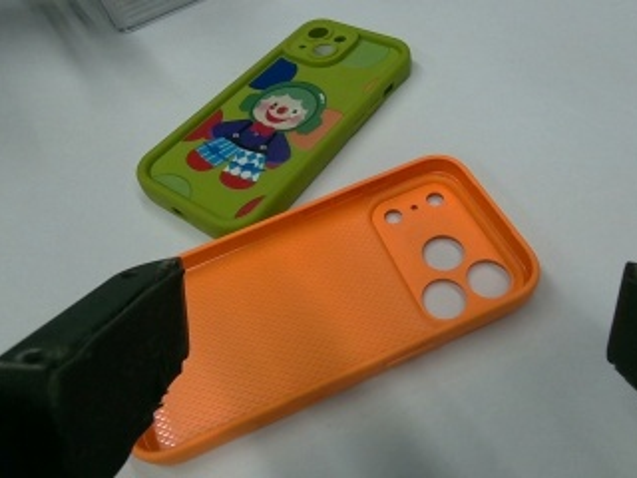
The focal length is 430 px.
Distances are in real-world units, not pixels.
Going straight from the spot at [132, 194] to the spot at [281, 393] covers 13.0 cm.
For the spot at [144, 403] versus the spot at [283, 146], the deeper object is the spot at [283, 146].
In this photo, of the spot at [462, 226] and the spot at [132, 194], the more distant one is the spot at [132, 194].
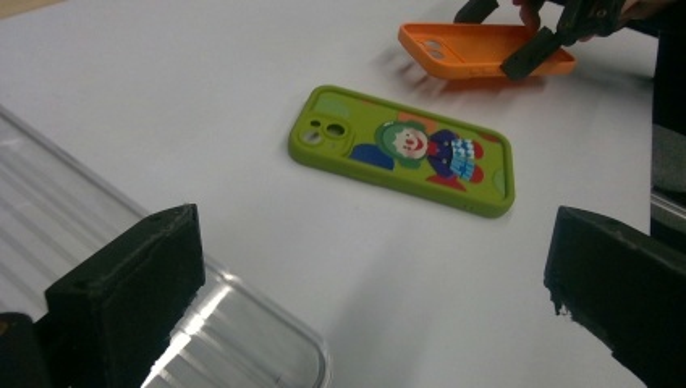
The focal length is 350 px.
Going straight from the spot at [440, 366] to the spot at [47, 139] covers 25.9 cm.
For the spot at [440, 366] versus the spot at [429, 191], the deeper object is the spot at [429, 191].
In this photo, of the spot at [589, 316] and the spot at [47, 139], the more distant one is the spot at [47, 139].
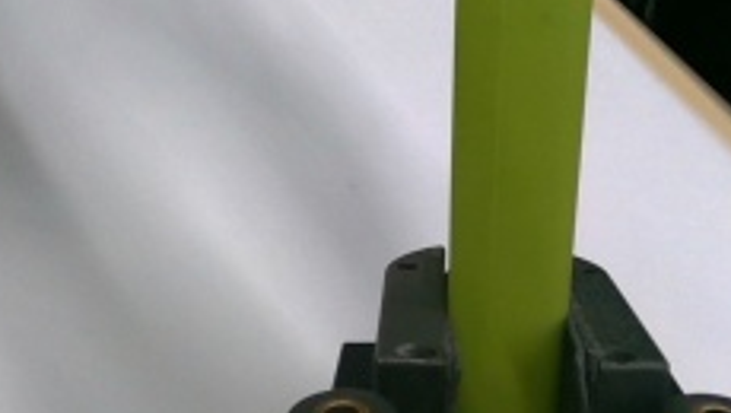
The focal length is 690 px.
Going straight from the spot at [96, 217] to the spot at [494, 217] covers 13.7 cm.
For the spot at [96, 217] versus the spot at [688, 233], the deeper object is the spot at [688, 233].
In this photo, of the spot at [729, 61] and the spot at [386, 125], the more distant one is the spot at [729, 61].
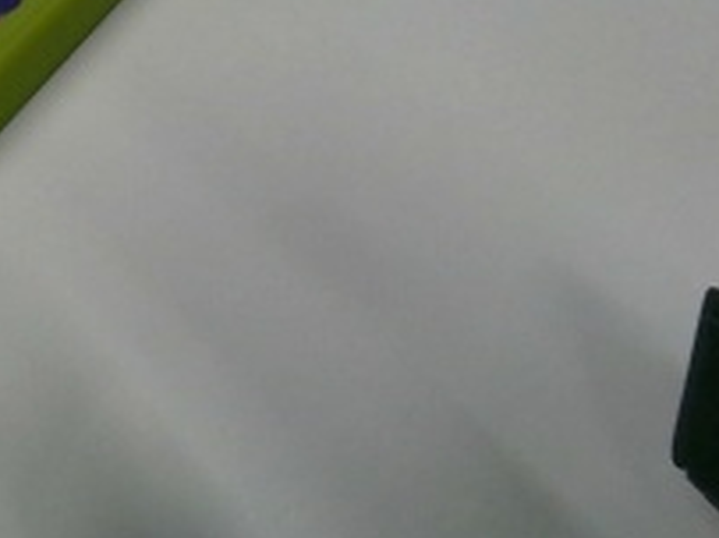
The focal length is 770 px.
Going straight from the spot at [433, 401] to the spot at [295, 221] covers 4.2 cm.
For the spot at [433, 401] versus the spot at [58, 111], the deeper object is the spot at [58, 111].
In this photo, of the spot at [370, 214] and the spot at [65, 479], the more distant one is the spot at [370, 214].
